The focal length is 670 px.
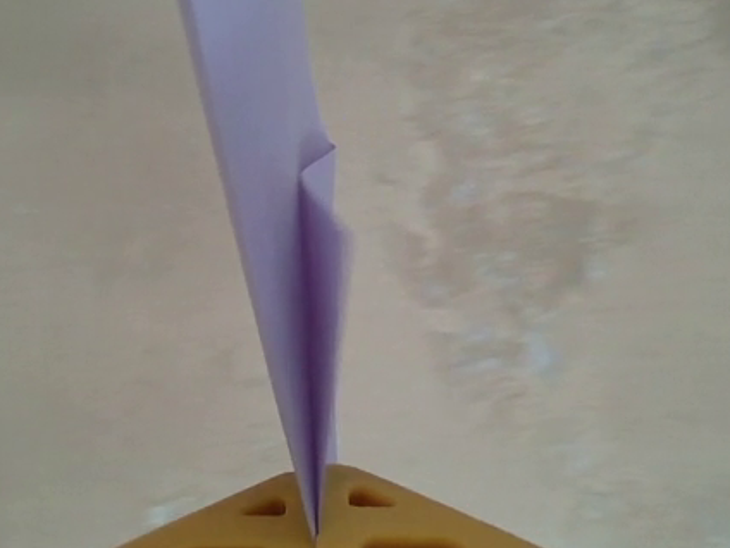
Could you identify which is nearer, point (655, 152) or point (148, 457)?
point (148, 457)

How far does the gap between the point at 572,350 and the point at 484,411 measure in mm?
45

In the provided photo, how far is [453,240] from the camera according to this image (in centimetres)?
27.4

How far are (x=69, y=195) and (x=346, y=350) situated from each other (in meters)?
0.120

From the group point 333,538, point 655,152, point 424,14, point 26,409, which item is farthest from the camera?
point 655,152

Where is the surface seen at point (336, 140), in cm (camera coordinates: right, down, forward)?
(-1.1, -5.2, 26.3)

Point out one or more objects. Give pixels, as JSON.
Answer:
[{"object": "folded pale lilac paper sheet", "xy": [264, 190]}]

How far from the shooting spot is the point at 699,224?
0.986 ft

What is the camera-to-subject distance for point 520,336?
280 millimetres

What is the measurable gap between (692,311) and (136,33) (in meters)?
0.256

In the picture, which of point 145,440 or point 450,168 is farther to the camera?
point 450,168

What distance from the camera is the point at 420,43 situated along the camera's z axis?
271mm

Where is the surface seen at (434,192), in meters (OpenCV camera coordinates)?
(0.028, -0.033, 0.272)

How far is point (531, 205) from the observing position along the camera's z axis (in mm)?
282

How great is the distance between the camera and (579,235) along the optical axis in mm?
287

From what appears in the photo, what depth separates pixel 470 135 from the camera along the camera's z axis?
0.905 ft

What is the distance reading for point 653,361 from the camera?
29.5 centimetres

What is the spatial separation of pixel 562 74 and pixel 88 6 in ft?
0.630
